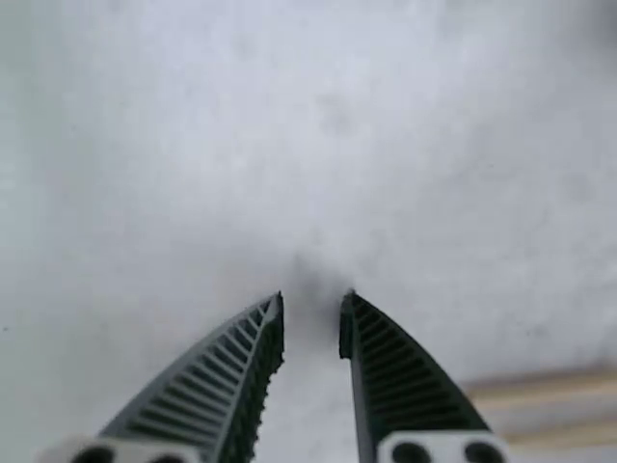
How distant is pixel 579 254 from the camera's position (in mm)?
135

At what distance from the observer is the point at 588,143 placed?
129 mm

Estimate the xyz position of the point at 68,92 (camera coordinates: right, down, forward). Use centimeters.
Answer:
(-7.8, -4.6, 14.4)

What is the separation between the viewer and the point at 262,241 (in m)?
0.15

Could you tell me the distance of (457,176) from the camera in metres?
0.14

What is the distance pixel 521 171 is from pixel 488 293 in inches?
1.56

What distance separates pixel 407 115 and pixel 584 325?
0.09m

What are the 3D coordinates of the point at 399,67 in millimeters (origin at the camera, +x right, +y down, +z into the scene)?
(28, -50, 131)

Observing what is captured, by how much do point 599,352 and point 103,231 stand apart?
169mm

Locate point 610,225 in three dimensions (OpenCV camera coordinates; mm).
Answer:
(91, -2, 132)

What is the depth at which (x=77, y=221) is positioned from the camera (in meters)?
0.15

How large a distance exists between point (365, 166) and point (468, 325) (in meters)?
0.06

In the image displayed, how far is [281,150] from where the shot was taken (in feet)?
0.46

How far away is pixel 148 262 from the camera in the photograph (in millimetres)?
151

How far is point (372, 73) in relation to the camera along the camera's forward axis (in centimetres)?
13.3

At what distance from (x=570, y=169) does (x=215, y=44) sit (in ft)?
0.38

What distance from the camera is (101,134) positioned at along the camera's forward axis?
145mm

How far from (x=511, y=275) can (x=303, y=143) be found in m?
0.08
